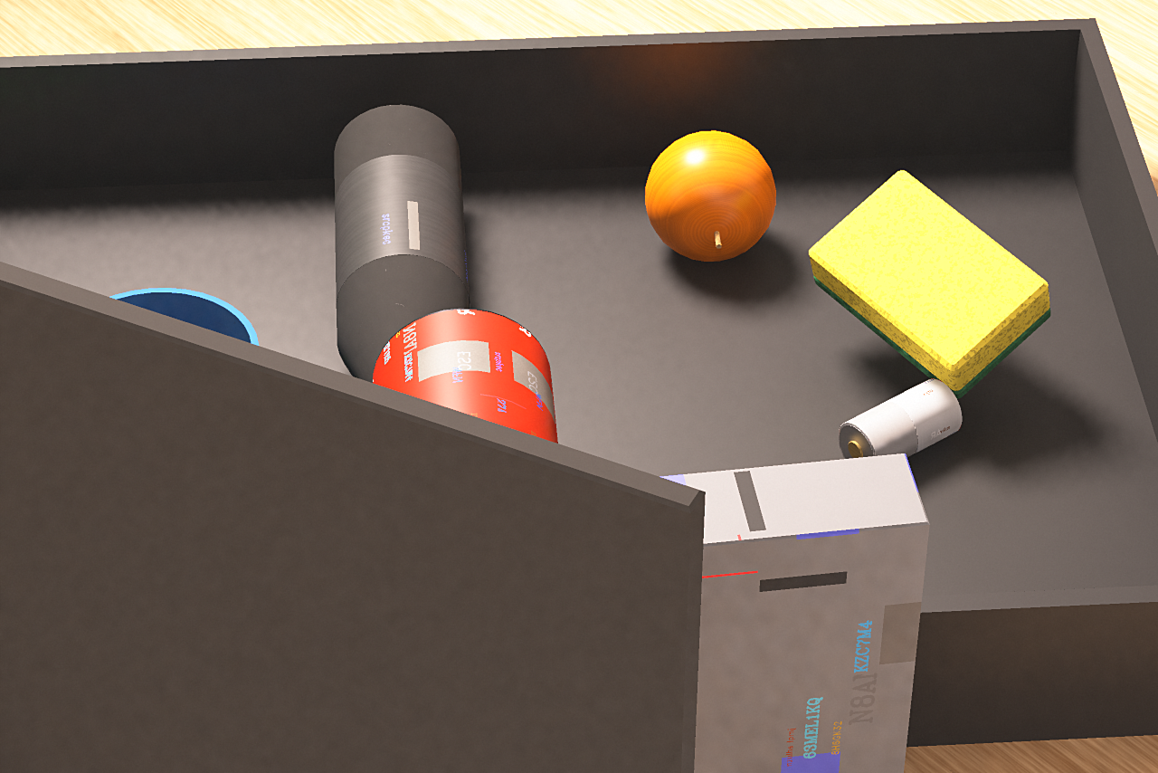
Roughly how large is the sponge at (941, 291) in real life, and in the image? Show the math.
Actual span ≈ 9.6 cm
Edges: (848, 215), (1012, 350)
Apparent span = √((1012 − 848)² + (350 − 215)²) = 212 px
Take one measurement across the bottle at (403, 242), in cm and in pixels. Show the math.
Actual span ≈ 5.9 cm
Edges: (335, 244), (465, 242)
Apparent span = √((465 − 335)² + (244 − 242)²) = 130 px
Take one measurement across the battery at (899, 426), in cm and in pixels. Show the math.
Actual span ≈ 2.6 cm
Edges: (886, 401), (913, 453)
Apparent span = √((913 − 886)² + (453 − 401)²) = 59 px
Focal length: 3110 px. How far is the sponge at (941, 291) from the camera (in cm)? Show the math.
Depth = focal length × actual span ÷ apparent span = 3110 × 9.6 ÷ 212 = 140.8 cm
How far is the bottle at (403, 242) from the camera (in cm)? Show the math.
Depth = focal length × actual span ÷ apparent span = 3110 × 5.9 ÷ 130 = 141.1 cm
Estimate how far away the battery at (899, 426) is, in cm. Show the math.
Depth = focal length × actual span ÷ apparent span = 3110 × 2.6 ÷ 59 = 137.1 cm
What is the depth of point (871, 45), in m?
1.50
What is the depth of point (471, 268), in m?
1.47
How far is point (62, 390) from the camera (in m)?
0.77
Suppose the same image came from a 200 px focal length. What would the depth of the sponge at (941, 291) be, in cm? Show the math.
Depth = focal length × actual span ÷ apparent span = 200 × 9.6 ÷ 212 = 9.1 cm
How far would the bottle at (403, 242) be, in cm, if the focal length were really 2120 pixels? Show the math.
Depth = focal length × actual span ÷ apparent span = 2120 × 5.9 ÷ 130 = 96.2 cm
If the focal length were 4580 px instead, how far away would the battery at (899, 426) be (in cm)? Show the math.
Depth = focal length × actual span ÷ apparent span = 4580 × 2.6 ÷ 59 = 201.8 cm
